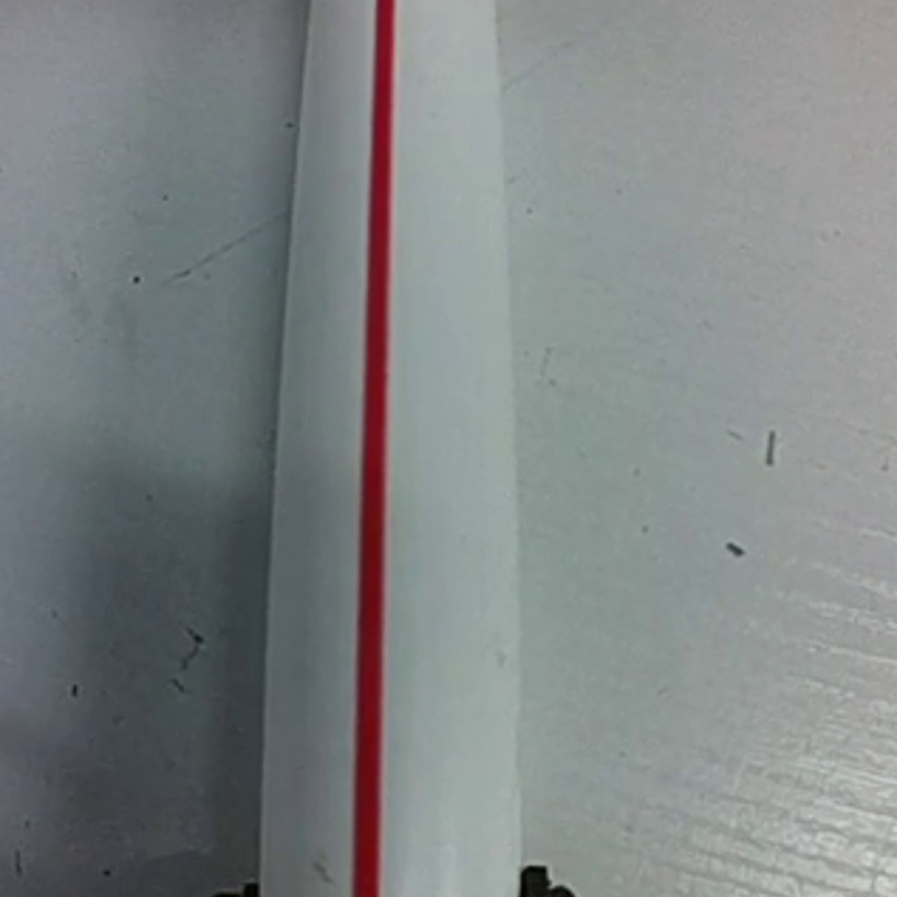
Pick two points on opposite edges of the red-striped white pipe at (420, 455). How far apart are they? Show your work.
Real size ≈ 2.7 cm
Edge pixels: (278, 455), (513, 455)
Size in the image = 513 - 278 = 235 px
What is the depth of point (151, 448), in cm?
12.1
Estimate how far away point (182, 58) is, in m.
0.145
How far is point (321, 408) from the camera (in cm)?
11.0
